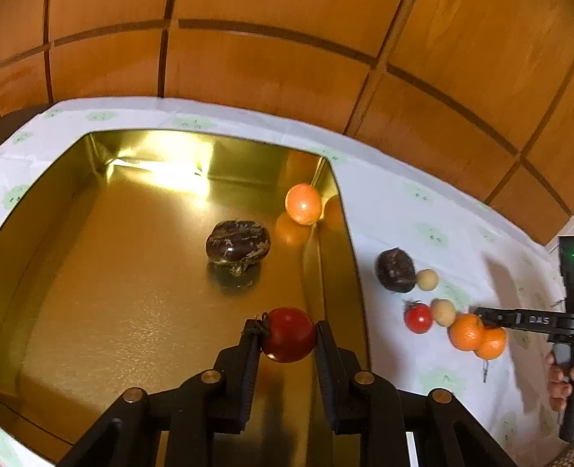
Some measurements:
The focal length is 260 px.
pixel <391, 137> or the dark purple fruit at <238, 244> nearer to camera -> dark purple fruit at <238, 244>
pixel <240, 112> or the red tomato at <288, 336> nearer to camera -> red tomato at <288, 336>
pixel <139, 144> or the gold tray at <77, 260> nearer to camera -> gold tray at <77, 260>
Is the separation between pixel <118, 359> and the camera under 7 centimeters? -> no
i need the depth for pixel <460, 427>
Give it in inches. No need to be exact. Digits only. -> 2
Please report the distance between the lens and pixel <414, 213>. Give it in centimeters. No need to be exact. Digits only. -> 35
